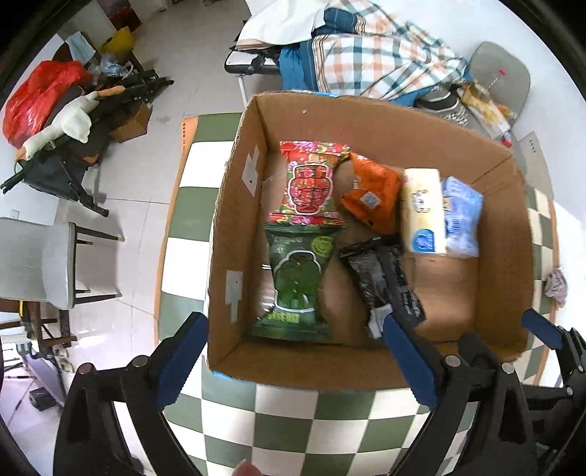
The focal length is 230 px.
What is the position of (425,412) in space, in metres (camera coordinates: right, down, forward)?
(0.204, 0.254, 0.236)

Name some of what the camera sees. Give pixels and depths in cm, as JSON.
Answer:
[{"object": "green pouch", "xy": [297, 282], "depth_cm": 21.1}, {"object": "red pouch", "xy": [311, 183], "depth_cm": 24.1}, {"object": "cardboard box", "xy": [366, 121], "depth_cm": 20.3}]

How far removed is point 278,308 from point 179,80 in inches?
73.78

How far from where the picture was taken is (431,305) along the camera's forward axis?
24.9cm

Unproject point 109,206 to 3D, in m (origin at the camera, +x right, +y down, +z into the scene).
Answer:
(-1.202, -0.280, 1.074)

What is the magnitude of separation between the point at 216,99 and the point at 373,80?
3.381ft

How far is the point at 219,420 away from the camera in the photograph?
0.245 metres

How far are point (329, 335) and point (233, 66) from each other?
1002mm

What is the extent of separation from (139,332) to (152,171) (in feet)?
3.066

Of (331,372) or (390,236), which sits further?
(390,236)

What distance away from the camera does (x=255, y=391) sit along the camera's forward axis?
0.824 feet

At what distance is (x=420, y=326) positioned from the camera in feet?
0.805

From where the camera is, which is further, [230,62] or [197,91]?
[197,91]

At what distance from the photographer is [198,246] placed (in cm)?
27.6

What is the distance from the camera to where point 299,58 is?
1.961 ft

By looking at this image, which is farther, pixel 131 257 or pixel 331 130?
pixel 131 257

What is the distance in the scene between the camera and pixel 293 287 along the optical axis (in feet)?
0.688

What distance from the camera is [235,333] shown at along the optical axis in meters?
0.212
